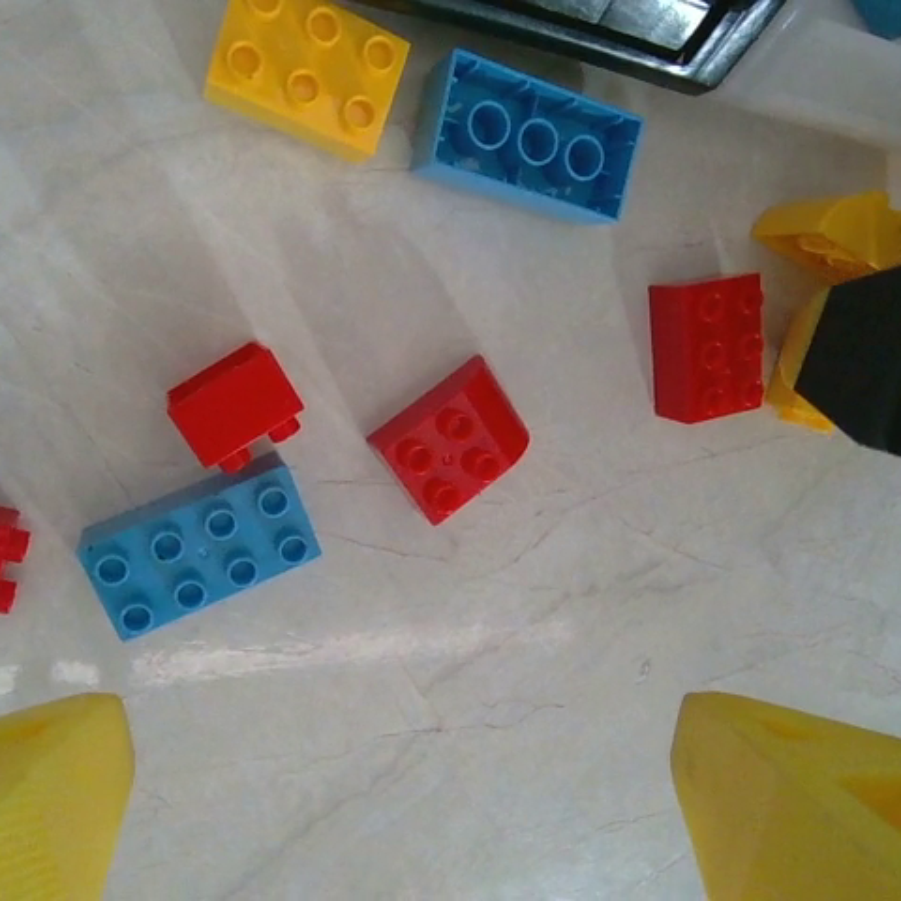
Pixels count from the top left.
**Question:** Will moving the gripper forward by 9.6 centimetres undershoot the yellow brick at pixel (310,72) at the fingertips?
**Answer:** yes

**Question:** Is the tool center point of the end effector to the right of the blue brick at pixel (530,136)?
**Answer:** no

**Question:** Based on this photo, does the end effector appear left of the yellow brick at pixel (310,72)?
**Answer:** no

